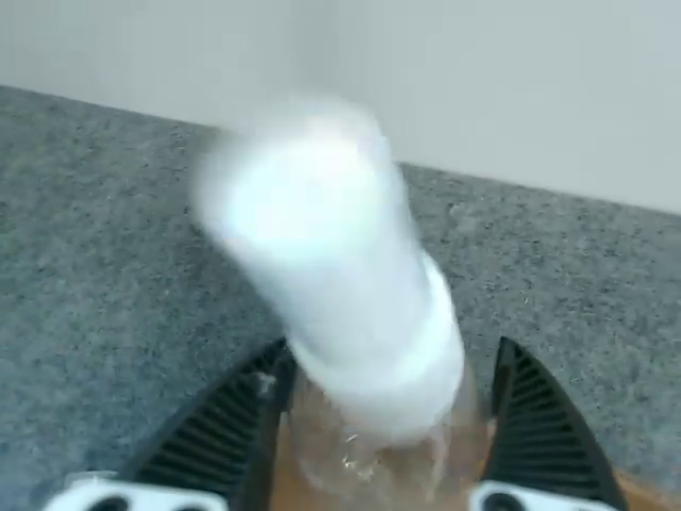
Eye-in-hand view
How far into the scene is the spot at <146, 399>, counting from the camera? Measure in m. Roughly 0.202 m.
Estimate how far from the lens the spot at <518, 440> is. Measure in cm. Roughly 8.7 cm.
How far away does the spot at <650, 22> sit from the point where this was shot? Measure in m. Roughly 0.186 m.
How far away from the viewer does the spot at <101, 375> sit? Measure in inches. Roughly 8.2 in.
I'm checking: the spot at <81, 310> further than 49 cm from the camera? No.
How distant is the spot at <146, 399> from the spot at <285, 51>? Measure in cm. Roughly 17.9 cm.
